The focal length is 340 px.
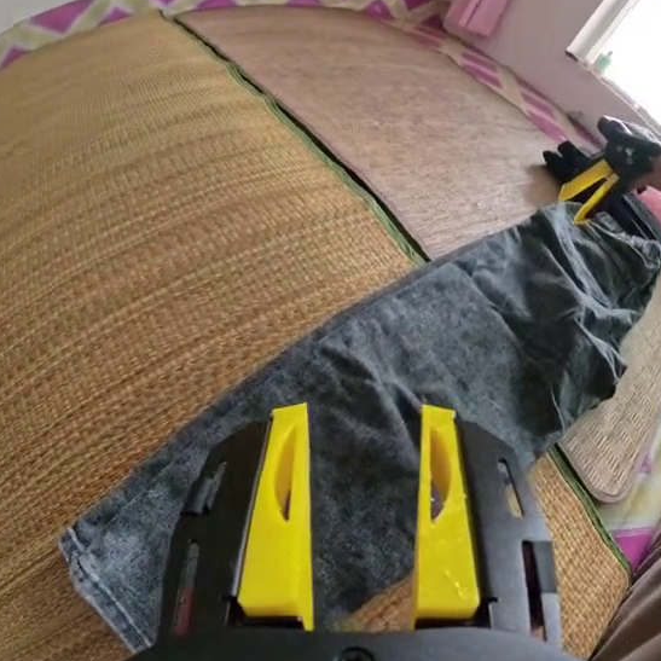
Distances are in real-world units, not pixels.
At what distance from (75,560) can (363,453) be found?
0.27 metres

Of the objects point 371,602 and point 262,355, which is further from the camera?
point 262,355

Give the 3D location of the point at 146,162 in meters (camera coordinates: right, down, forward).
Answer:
(-0.272, -0.258, 0.449)

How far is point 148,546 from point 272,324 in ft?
0.77

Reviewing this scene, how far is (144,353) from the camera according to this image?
12.18 inches

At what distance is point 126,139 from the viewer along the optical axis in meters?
0.47

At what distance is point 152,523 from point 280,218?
1.186 feet

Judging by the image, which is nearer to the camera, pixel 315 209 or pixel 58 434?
pixel 58 434

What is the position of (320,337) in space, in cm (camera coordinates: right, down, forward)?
(-1.0, 0.7, 33.8)

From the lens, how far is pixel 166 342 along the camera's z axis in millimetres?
319

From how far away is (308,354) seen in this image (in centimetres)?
32.5

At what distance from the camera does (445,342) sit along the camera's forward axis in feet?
1.19

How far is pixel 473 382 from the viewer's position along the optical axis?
0.35m

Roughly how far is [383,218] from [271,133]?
10.18 inches

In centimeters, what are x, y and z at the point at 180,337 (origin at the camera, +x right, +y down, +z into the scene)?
(-14.7, 0.3, 32.4)

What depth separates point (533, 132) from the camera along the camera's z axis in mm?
1011

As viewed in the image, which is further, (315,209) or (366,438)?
(315,209)

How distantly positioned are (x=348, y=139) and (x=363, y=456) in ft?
1.81

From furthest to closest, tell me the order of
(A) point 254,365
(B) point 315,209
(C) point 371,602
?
(B) point 315,209, (A) point 254,365, (C) point 371,602

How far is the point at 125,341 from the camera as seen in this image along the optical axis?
0.31 metres

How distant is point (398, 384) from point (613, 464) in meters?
0.36

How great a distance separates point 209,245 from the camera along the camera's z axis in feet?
1.26

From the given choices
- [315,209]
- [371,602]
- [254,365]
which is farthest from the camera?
[315,209]
